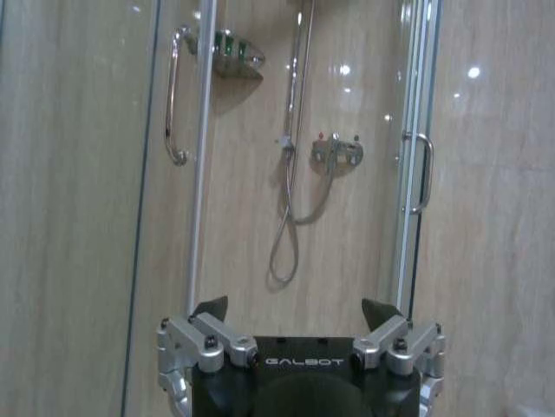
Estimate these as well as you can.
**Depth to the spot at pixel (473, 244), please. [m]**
Roughly 1.040 m.

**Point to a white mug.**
Not in view.

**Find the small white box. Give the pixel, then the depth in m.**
Not in frame.

